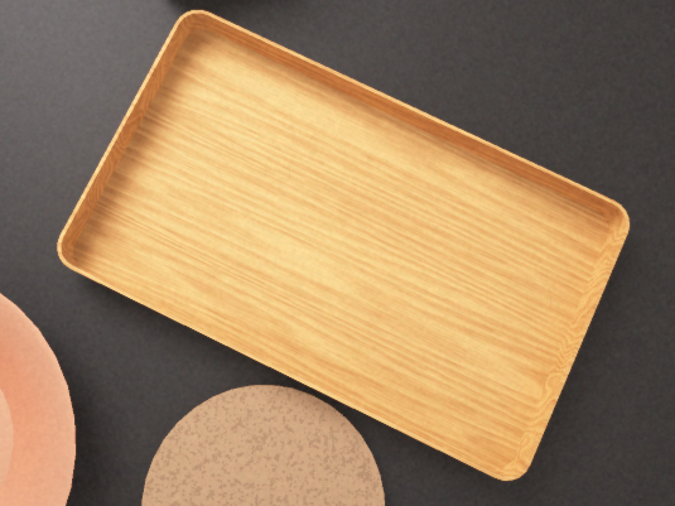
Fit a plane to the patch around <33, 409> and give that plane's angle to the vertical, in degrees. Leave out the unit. 59
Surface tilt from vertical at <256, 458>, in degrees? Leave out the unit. 90
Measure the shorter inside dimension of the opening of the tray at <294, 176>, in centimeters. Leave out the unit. 12.8
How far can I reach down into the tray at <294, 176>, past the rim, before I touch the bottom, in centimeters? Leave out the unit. 1.4
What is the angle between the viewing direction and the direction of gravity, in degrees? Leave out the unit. 10
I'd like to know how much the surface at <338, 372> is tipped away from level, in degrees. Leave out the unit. 0
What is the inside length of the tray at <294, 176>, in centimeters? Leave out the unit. 21.8
